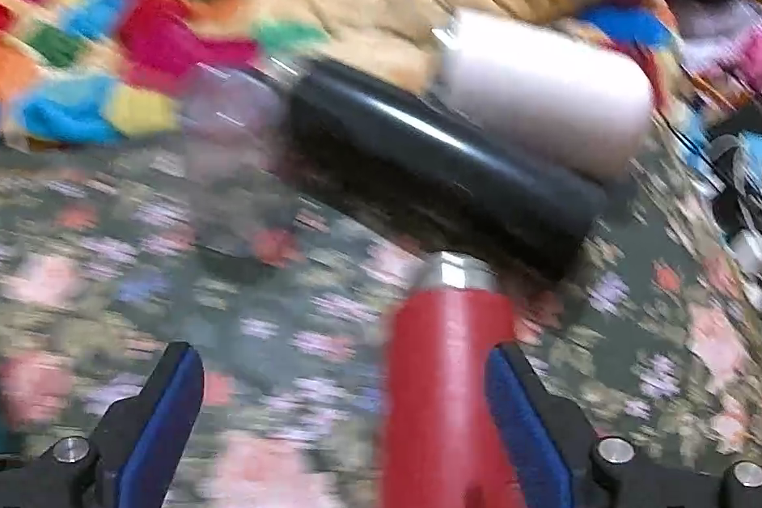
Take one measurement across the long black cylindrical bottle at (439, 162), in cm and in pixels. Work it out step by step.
True size ≈ 5.5 cm
Edge pixels: (418, 210), (460, 116)
Size in pixels = √((460 - 418)² + (210 - 116)²) = 103 px
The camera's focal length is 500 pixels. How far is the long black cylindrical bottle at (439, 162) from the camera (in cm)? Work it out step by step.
Depth = focal length × true size / size in pixels = 500 × 5.5 / 103 = 26.7 cm
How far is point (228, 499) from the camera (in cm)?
19.6
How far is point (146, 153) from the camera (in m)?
0.32
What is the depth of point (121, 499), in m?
0.07
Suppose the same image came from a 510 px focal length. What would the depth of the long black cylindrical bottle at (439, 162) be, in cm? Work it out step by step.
Depth = focal length × true size / size in pixels = 510 × 5.5 / 103 = 27.2 cm
